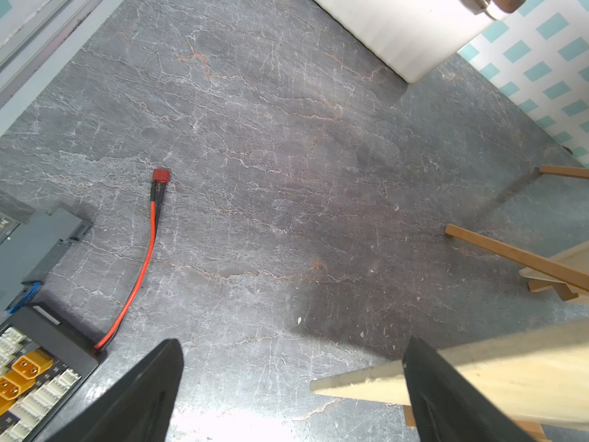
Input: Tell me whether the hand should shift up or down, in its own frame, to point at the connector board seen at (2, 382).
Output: down
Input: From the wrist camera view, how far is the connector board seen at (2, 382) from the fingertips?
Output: 0.206 m
